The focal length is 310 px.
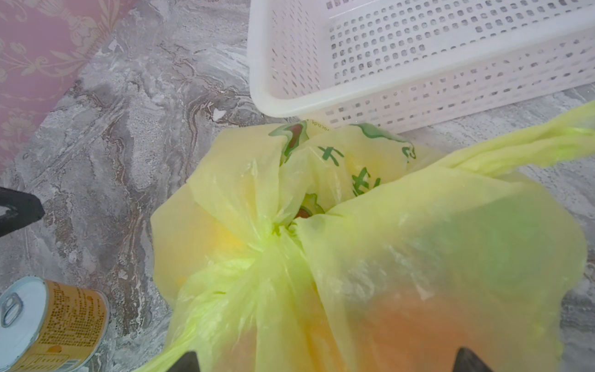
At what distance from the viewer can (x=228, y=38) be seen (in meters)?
0.484

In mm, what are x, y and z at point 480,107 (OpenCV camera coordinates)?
(162, -65, 260)

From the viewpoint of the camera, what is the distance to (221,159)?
0.192 m

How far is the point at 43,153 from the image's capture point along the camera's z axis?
0.533 metres

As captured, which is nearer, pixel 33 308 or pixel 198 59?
pixel 33 308

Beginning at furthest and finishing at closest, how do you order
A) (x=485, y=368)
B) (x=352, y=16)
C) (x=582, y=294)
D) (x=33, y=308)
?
1. (x=352, y=16)
2. (x=33, y=308)
3. (x=582, y=294)
4. (x=485, y=368)

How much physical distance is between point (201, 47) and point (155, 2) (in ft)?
0.756

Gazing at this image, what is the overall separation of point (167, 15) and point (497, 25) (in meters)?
0.548

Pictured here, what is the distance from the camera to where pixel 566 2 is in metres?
0.281

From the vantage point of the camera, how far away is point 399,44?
342 mm

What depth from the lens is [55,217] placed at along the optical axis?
443mm

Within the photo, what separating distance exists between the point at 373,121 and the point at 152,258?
0.265 metres

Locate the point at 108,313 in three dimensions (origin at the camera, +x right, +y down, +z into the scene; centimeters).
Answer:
(-19.2, 12.3, 33.3)

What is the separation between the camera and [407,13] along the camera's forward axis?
1.165 feet

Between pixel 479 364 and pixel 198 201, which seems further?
pixel 198 201

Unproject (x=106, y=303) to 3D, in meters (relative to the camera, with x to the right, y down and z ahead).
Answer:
(-0.198, 0.115, 0.341)

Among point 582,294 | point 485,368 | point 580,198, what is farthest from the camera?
point 580,198

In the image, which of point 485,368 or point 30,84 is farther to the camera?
point 30,84

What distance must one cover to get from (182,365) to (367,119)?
0.217 m

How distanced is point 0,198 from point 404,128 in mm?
296

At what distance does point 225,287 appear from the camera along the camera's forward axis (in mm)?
163

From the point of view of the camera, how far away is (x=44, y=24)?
625 mm

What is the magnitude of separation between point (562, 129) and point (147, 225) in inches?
15.05
